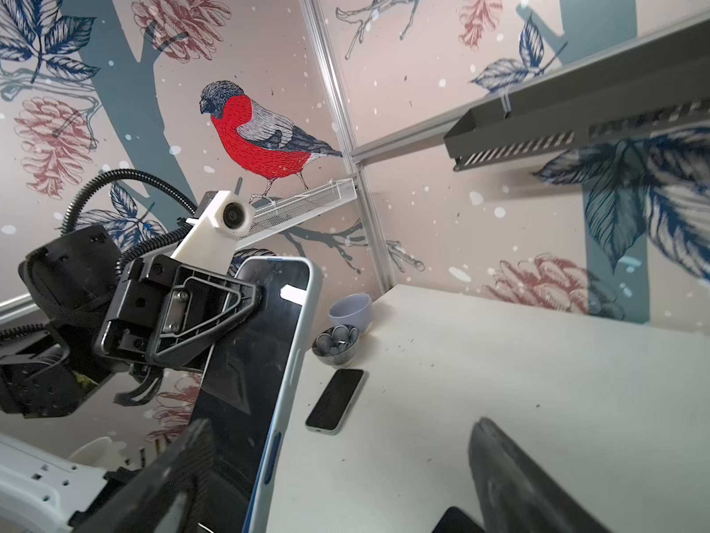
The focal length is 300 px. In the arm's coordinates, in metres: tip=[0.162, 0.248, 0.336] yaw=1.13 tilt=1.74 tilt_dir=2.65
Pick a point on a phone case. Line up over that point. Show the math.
Phone case: pixel (262, 493)
Spot straight below the gripper: below the picture
Gap right in the picture: about -0.054 m
Gap up in the picture: about 0.031 m
Picture right, in the arm's axes = (cos(yaw), sin(yaw)) = (cos(1.13), sin(1.13)) = (0.427, 0.904)
Picture up, in the arm's axes = (-sin(yaw), cos(yaw)) = (-0.904, 0.427)
Move = gap right * picture right + gap up * picture up = -0.054 * (0.427, 0.904) + 0.031 * (-0.904, 0.427) = (-0.051, -0.036) m
Target = tip + move = (0.162, 0.248) + (-0.051, -0.036) = (0.111, 0.212) m
Length of the move = sqrt((-0.051)^2 + (-0.036)^2) = 0.062 m
Lined up before the move (within 0.02 m)? 0.062 >= 0.02, so no
